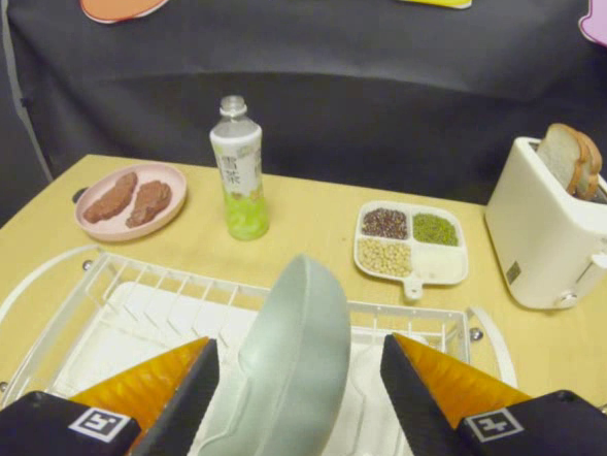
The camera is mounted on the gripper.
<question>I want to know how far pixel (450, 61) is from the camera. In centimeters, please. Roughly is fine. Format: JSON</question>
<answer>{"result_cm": 45}</answer>
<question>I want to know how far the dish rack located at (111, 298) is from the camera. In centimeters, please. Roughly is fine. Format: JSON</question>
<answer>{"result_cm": 36}</answer>
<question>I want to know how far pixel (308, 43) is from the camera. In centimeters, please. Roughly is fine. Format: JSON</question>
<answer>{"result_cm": 48}</answer>
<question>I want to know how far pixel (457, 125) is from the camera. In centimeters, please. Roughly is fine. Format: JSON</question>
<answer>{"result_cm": 54}</answer>
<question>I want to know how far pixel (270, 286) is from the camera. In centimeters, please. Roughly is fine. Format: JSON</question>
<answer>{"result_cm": 41}</answer>
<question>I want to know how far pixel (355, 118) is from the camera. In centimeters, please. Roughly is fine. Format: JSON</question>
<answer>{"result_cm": 57}</answer>
